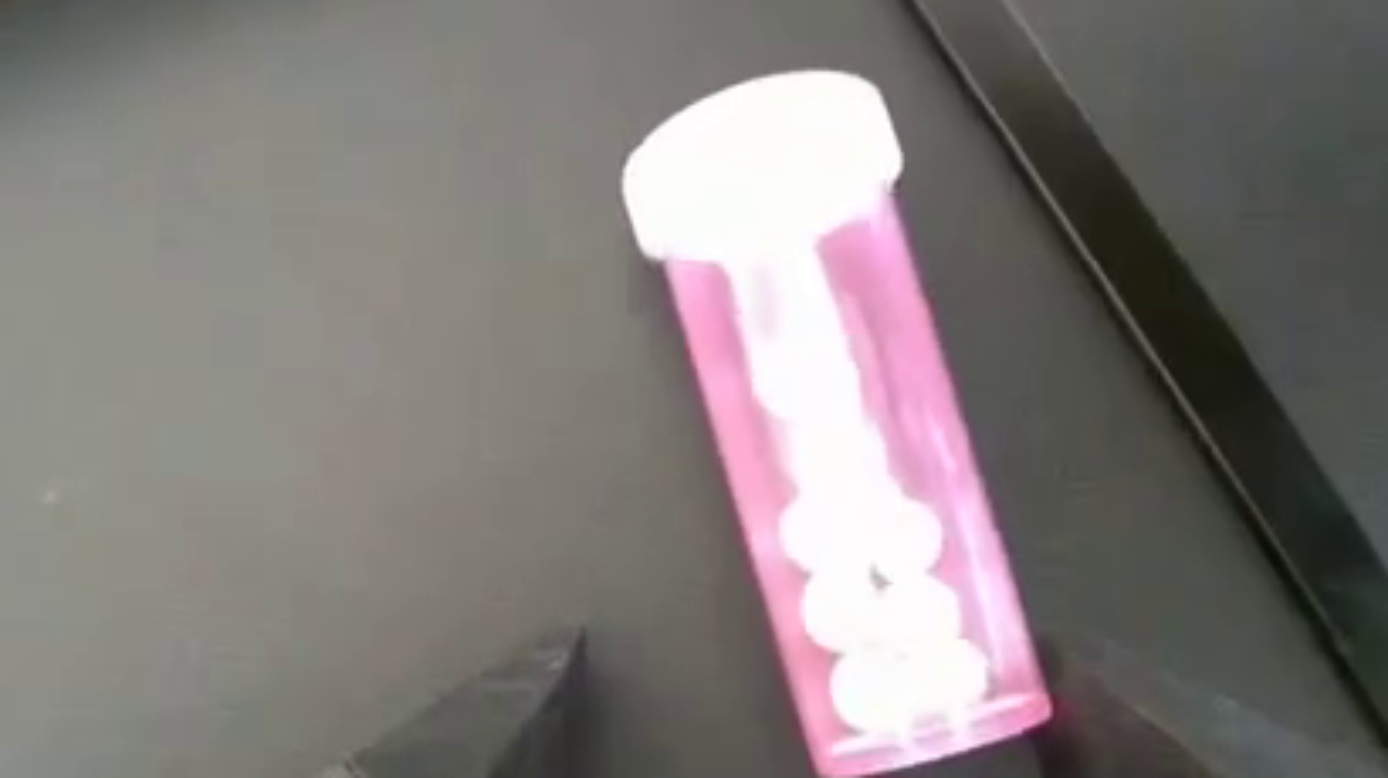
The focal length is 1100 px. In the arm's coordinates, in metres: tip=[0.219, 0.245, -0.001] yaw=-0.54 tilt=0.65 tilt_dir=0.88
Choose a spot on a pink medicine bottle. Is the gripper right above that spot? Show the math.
Pink medicine bottle: pixel (841, 492)
Where the gripper would land: (807, 691)
Offset right in the picture ≈ 0.001 m
Offset up in the picture ≈ 0.017 m
Picture right, in the arm's axes = (cos(yaw), sin(yaw)) = (cos(-0.54), sin(-0.54)) = (0.858, -0.514)
Picture up, in the arm's axes = (-sin(yaw), cos(yaw)) = (0.514, 0.858)
Move = offset right × picture right + offset up × picture up = 0.001 × (0.858, -0.514) + 0.017 × (0.514, 0.858) = (0.010, 0.014) m
Goal = tip + move = (0.219, 0.245) + (0.010, 0.014) = (0.229, 0.259) m
Distance to move = √(0.010² + 0.014²) = 0.017 m
Lined up (within 0.02 m)? 0.017 < 0.02, so yes
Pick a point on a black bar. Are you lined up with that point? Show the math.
Black bar: pixel (1142, 323)
Where the gripper would land: (807, 691)
Offset right in the picture ≈ 0.040 m
Offset up in the picture ≈ 0.042 m
Picture right, in the arm's axes = (cos(yaw), sin(yaw)) = (cos(-0.54), sin(-0.54)) = (0.858, -0.514)
Picture up, in the arm's axes = (-sin(yaw), cos(yaw)) = (0.514, 0.858)
Move = offset right × picture right + offset up × picture up = 0.040 × (0.858, -0.514) + 0.042 × (0.514, 0.858) = (0.056, 0.015) m
Goal = tip + move = (0.219, 0.245) + (0.056, 0.015) = (0.275, 0.260) m
Distance to move = √(0.056² + 0.015²) = 0.058 m
Lined up (within 0.02 m)? 0.058 ≥ 0.02, so no
